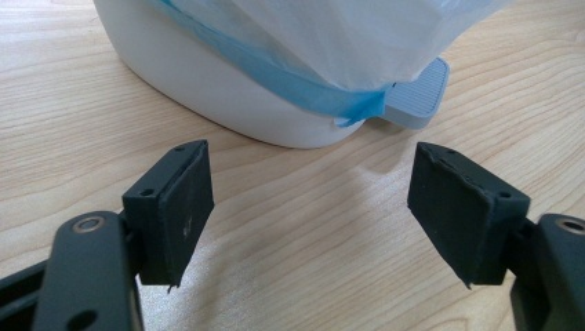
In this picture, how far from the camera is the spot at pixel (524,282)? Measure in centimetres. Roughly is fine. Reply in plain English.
The spot at pixel (524,282) sits about 7 centimetres away.

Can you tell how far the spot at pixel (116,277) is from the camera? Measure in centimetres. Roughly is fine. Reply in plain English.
Roughly 6 centimetres from the viewpoint.

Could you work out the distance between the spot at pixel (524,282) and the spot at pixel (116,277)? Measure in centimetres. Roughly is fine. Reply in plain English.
About 9 centimetres apart.

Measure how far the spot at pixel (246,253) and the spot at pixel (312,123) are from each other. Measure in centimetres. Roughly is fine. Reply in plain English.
Roughly 7 centimetres.

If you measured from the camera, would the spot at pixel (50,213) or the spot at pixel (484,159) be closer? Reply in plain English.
The spot at pixel (50,213) is the nearer one.

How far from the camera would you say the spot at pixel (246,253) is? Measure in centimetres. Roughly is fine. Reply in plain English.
13 centimetres, roughly.

